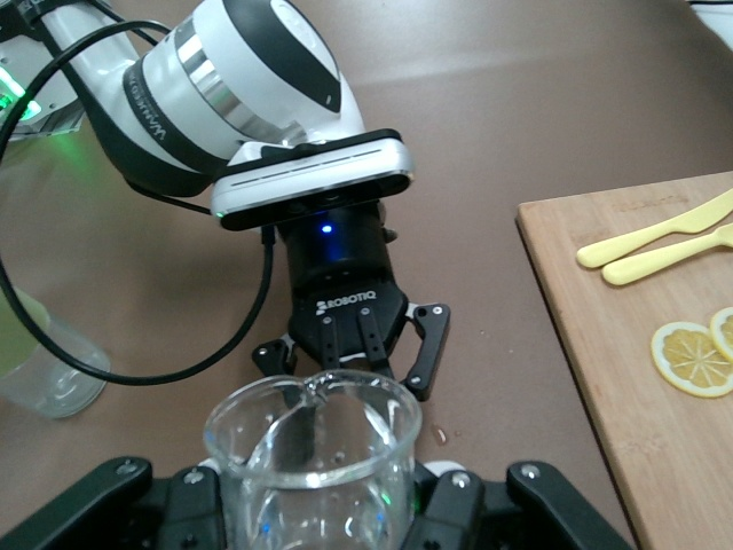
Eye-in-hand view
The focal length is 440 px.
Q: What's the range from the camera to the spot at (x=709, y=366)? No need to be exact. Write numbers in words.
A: thirty-two centimetres
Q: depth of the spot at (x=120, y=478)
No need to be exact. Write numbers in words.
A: ten centimetres
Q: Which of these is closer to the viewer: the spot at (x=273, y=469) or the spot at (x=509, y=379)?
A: the spot at (x=273, y=469)
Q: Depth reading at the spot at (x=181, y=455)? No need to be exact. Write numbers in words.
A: thirty-six centimetres
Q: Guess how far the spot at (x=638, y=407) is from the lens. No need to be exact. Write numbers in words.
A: thirty-one centimetres
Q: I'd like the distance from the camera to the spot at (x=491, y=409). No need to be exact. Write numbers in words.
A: thirty-four centimetres
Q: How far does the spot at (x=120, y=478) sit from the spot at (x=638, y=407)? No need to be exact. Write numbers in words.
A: thirty-three centimetres
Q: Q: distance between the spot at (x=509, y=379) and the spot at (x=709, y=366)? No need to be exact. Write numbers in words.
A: fourteen centimetres
